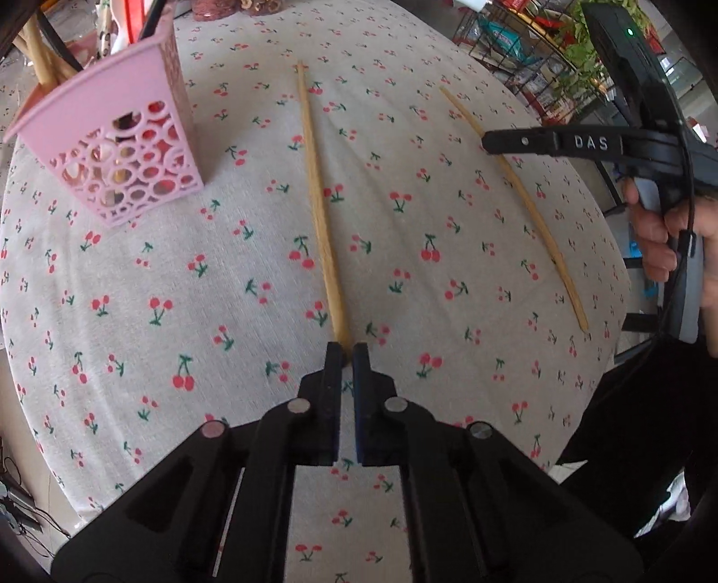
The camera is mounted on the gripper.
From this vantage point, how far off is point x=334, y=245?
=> 14.5cm, roughly.
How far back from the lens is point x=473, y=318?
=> It's 15.2cm away.
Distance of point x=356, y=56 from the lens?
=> Close to 20.2cm.
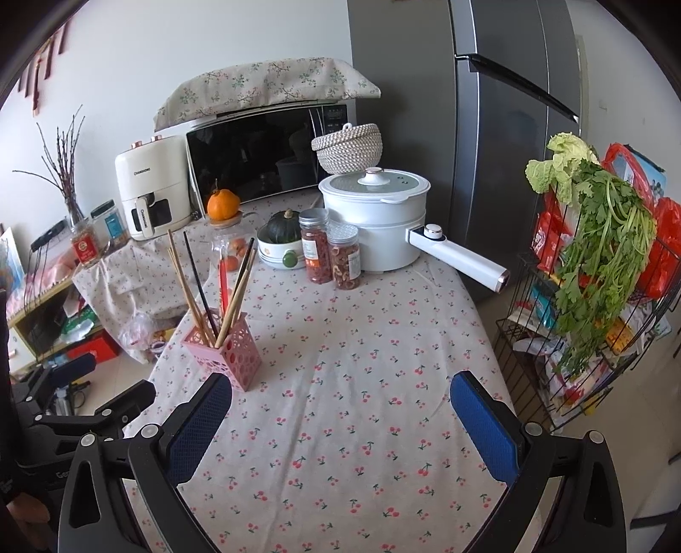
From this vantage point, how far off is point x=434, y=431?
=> 28.7cm, roughly.
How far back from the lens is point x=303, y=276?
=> It's 56.8cm away.
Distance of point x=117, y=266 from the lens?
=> Close to 57.6cm.
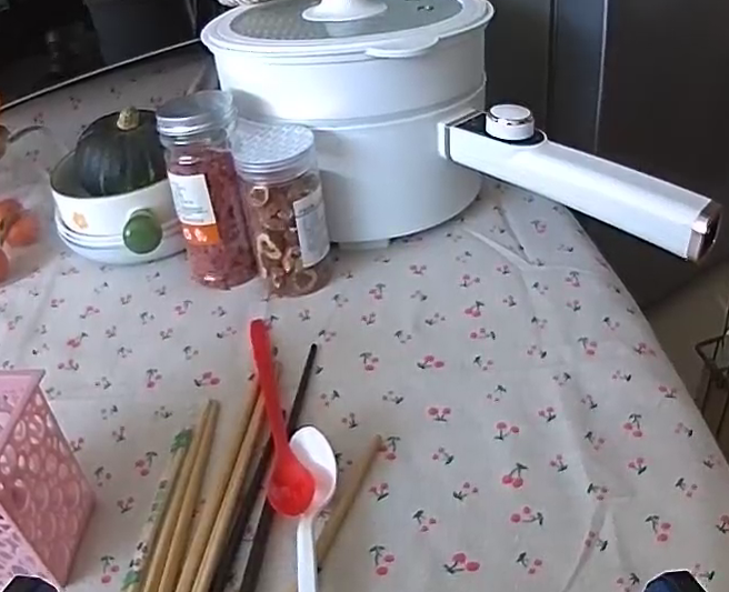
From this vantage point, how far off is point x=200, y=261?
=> 52.6cm, roughly.
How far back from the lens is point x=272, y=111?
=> It's 48.8cm away.
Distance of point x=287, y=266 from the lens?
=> Close to 50.5cm.
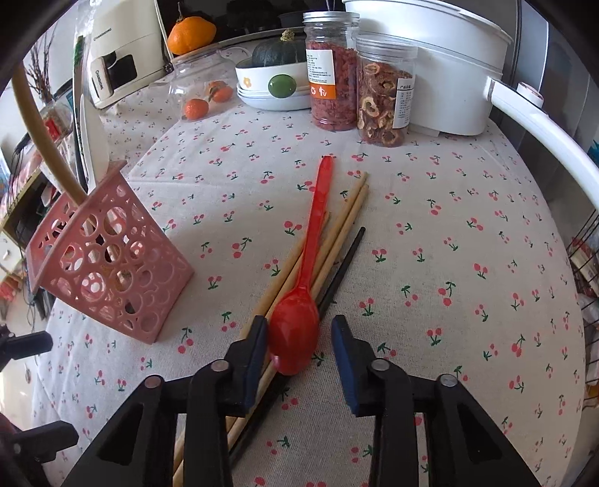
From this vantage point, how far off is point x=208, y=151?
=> 23.8cm, roughly.
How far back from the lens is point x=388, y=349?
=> It's 11.9cm away.
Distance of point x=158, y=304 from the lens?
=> Close to 13.2cm.
